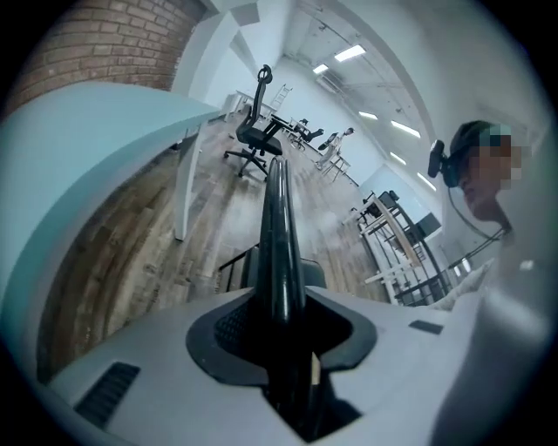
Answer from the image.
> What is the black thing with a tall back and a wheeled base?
It is an office chair.
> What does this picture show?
A tilted fisheye view of a bright office with a wooden floor, desks, chairs, a brick wall and a person wearing a headset at the right.
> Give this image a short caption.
A wrist camera's tilted view across a bright, open office.
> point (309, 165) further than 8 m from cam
No.
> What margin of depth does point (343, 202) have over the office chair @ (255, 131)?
2.02 m.
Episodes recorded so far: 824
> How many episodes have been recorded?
824 episodes
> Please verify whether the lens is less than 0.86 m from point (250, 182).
No.
